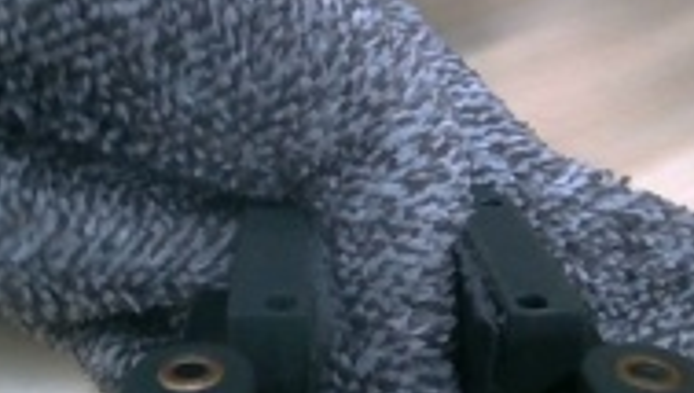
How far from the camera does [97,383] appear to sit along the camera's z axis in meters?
0.098

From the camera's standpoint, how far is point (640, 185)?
0.492 feet

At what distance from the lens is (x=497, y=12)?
0.152 m

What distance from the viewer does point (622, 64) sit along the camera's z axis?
158 millimetres

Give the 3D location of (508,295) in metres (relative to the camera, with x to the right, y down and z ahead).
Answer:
(0.015, 0.009, 0.074)

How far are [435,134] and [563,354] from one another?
1.32 inches

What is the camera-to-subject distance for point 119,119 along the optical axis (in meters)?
0.075

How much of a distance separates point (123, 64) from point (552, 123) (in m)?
0.095

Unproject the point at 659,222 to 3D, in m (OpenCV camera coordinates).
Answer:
(0.039, 0.003, 0.102)

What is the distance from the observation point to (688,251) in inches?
3.92

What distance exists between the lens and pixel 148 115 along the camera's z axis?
76 mm

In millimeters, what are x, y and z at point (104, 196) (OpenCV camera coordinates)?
(-24, 0, 77)

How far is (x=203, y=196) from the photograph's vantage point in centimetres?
8.3

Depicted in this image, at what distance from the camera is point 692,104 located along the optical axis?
160 millimetres
